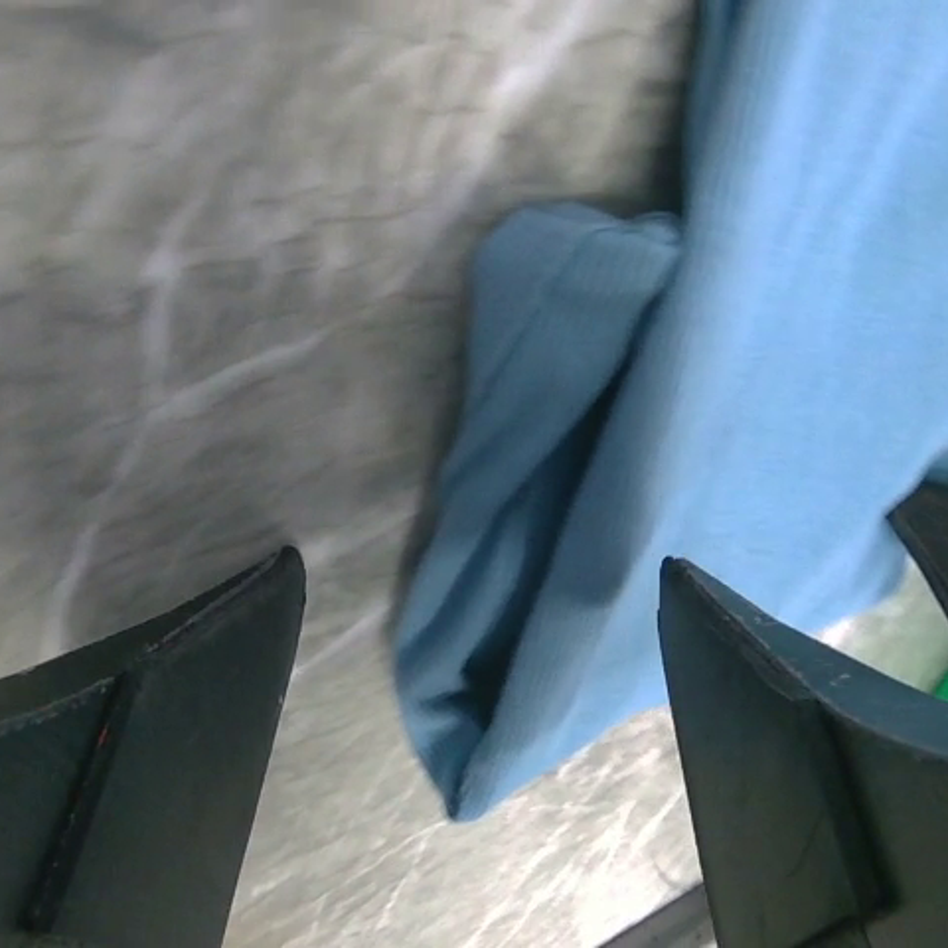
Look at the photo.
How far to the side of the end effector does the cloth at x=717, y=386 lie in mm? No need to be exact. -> Right 46 mm
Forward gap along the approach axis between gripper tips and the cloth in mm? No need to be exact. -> 27 mm
